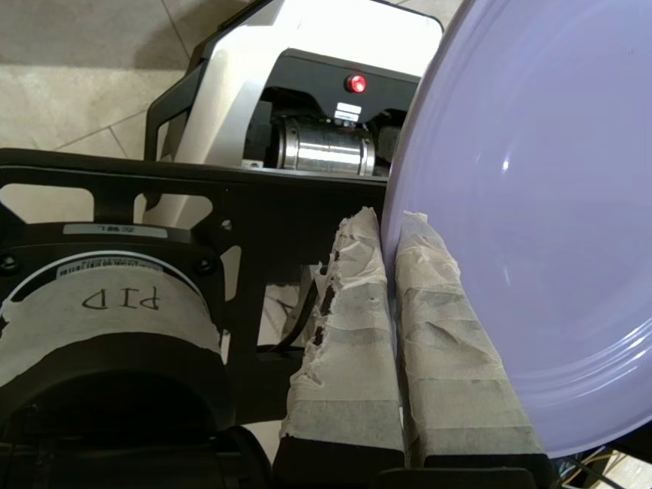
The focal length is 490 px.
**Not the pixel distance, the real one: how far is the surface at (26, 53) from the surface at (202, 83) (mm)? No need to be exact.**
Roughly 329 millimetres

**How far back from the lens is the surface at (202, 83) (mm)? No need to be exact.**
Roughly 690 millimetres

**Under 600 millimetres from the camera, the surface at (316, 120)?**
No

**From this vantage point, how far off is the surface at (168, 72) (mm)? No need to be exact.**
Roughly 881 millimetres

**distance camera the surface at (10, 37)
[mm] No need to be exact.**
Roughly 777 millimetres

**Tell me the distance from the camera to the surface at (97, 124). [mm] No need to be exact.**
Roughly 874 millimetres

**I want to know how far the surface at (151, 96) is from the camera. [mm] No need to be exact.**
Roughly 887 millimetres

